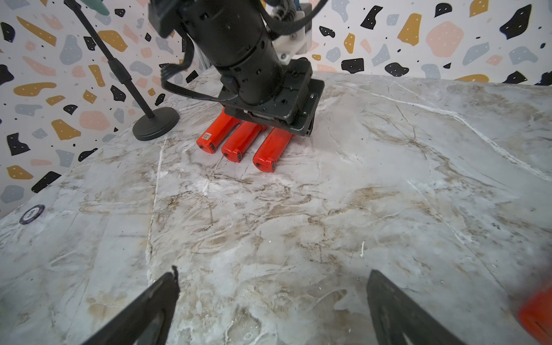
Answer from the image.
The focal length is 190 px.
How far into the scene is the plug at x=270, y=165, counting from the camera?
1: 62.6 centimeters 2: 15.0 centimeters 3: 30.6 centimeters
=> 3: 30.6 centimeters
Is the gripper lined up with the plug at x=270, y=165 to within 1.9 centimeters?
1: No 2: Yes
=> 1: No
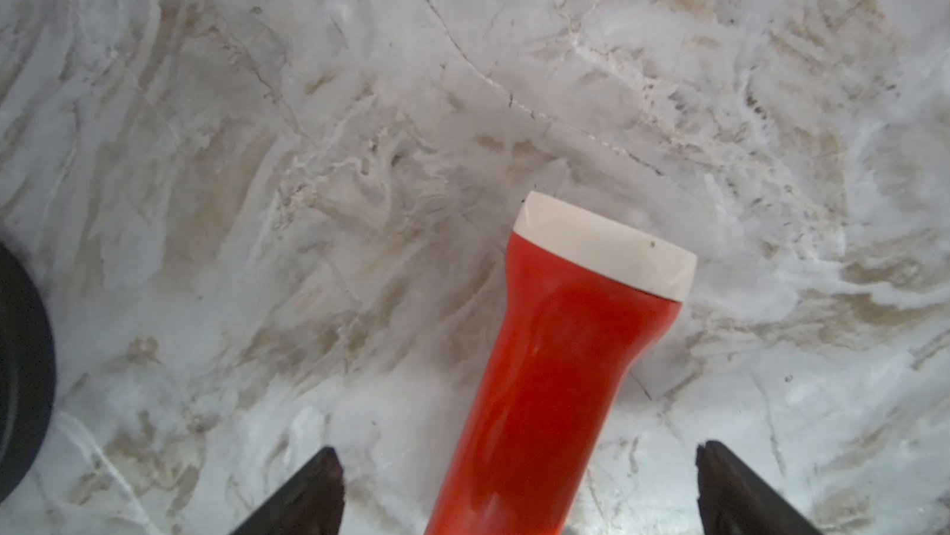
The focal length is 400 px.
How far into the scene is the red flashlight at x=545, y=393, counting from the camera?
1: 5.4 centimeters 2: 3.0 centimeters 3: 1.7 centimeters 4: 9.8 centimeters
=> 4: 9.8 centimeters
